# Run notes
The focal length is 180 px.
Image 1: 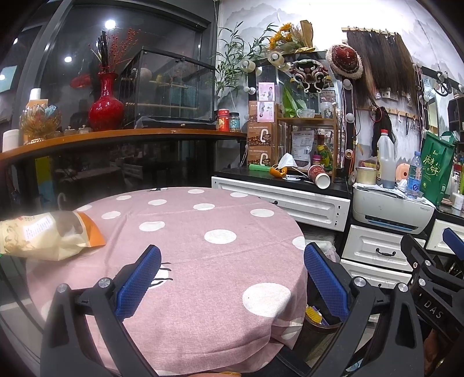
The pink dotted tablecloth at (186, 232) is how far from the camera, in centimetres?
~40.7 centimeters
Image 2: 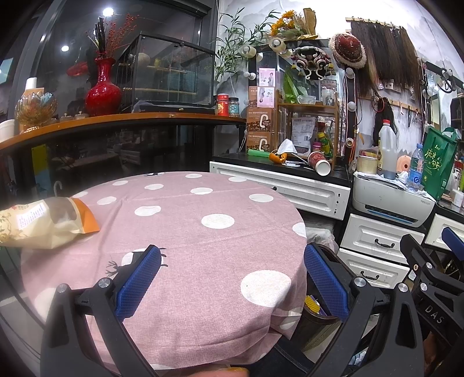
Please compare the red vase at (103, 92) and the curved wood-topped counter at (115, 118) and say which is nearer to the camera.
The curved wood-topped counter
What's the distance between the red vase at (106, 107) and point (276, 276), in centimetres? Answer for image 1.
~108.0 centimeters
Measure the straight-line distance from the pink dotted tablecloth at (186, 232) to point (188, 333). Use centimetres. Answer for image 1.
~26.9 centimeters
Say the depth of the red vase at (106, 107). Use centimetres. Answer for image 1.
~71.2 centimeters
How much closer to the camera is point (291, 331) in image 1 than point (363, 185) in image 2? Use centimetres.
28.6 centimeters
